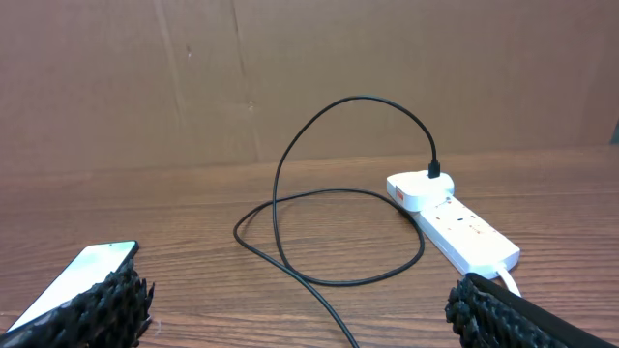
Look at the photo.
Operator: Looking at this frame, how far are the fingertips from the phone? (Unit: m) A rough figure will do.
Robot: 0.41
